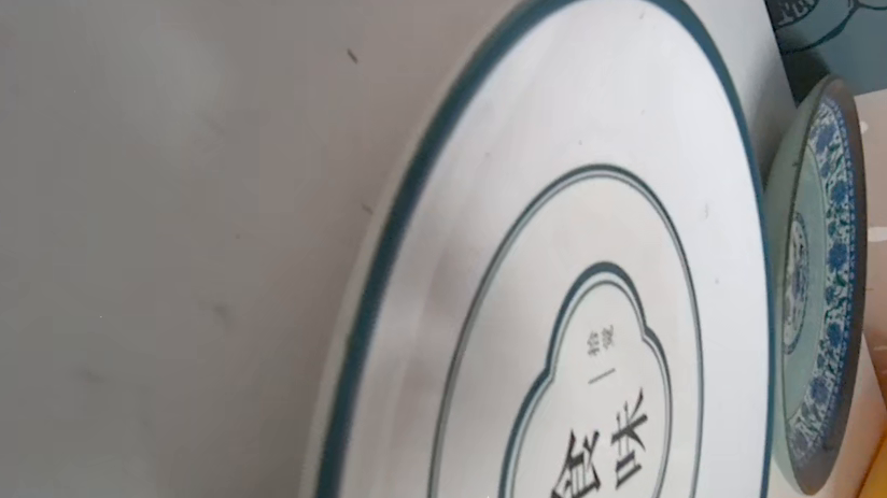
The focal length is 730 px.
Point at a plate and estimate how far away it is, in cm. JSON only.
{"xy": [834, 187], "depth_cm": 32.6}
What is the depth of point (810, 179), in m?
0.303
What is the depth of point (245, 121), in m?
0.088
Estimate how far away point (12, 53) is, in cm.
6.7
